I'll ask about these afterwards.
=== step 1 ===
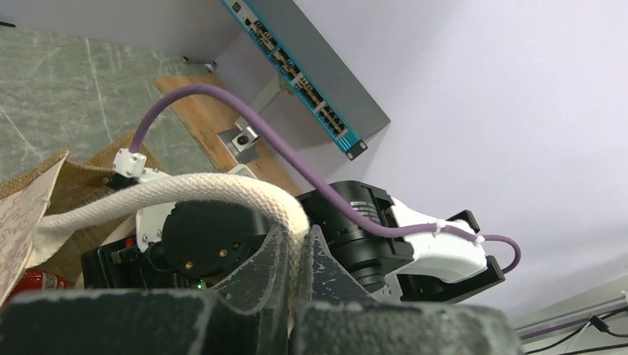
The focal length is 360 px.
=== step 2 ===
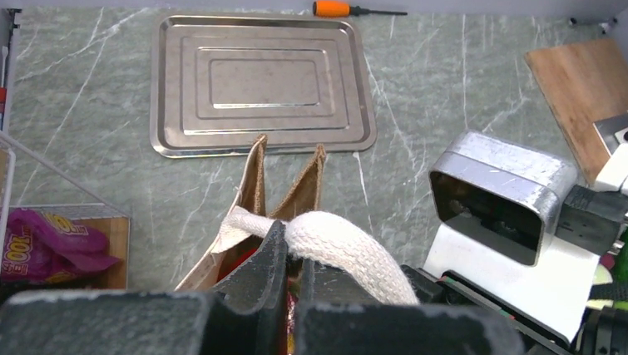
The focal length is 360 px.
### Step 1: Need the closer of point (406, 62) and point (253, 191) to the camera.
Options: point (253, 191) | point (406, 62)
point (253, 191)

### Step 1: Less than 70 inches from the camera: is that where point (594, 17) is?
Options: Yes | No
Yes

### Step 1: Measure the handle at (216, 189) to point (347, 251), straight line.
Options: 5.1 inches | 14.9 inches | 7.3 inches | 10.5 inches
5.1 inches

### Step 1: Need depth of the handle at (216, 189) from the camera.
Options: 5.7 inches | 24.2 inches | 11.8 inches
5.7 inches

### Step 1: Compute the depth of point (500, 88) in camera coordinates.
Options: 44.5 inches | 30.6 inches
30.6 inches

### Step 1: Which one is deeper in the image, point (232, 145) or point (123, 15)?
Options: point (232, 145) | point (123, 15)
point (232, 145)

